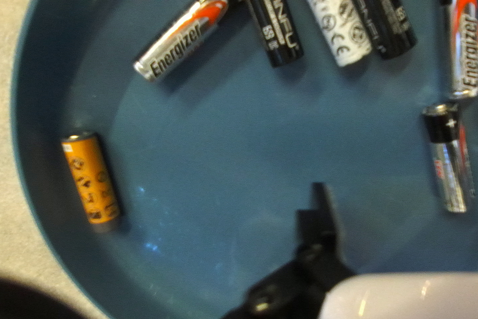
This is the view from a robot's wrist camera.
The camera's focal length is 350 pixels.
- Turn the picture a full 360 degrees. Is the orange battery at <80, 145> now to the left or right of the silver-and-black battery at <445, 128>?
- Left.
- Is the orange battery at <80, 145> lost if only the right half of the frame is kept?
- Yes.
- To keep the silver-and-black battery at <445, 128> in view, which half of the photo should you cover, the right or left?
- Left.
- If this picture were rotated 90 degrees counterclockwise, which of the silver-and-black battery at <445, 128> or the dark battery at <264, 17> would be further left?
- The dark battery.
